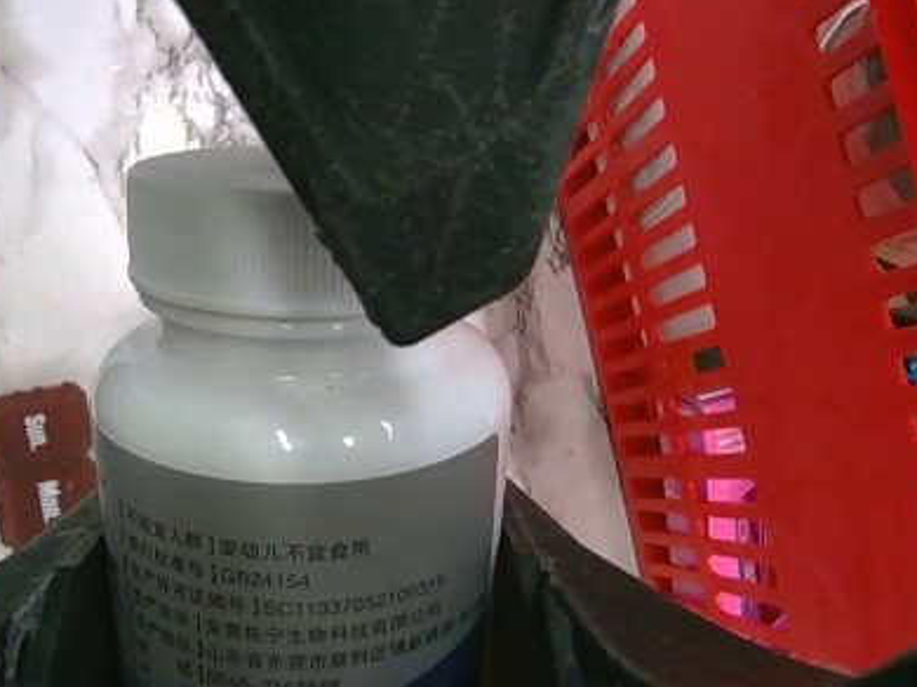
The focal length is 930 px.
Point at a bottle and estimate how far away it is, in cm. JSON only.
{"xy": [304, 471], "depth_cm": 9.0}
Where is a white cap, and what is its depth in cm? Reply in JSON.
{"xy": [219, 227], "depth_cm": 8.9}
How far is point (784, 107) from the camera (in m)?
0.270
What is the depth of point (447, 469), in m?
0.096
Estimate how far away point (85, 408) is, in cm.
35.0
